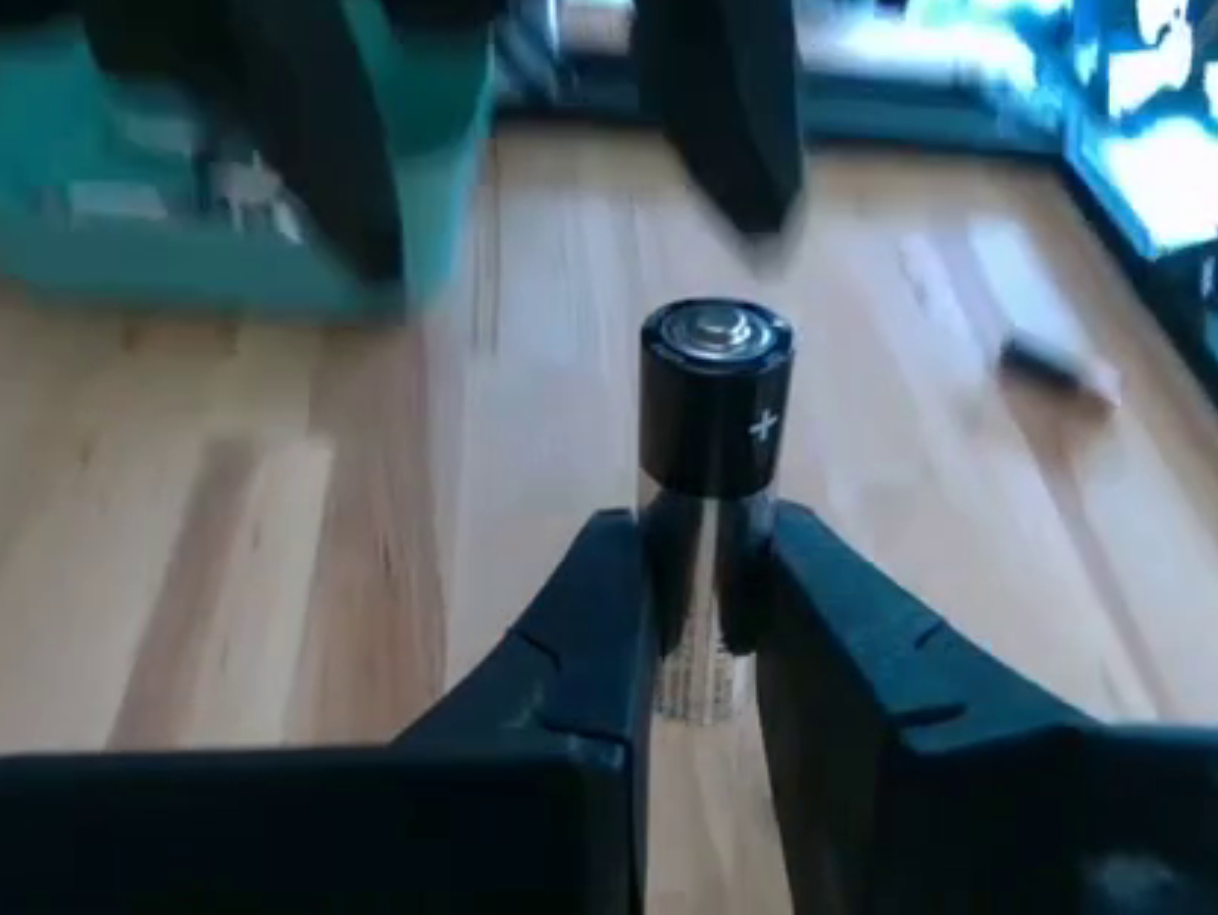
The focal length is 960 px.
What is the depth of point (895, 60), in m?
0.58
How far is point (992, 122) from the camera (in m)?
0.54
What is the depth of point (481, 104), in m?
0.37
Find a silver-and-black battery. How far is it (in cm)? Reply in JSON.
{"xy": [719, 342], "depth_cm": 8.2}
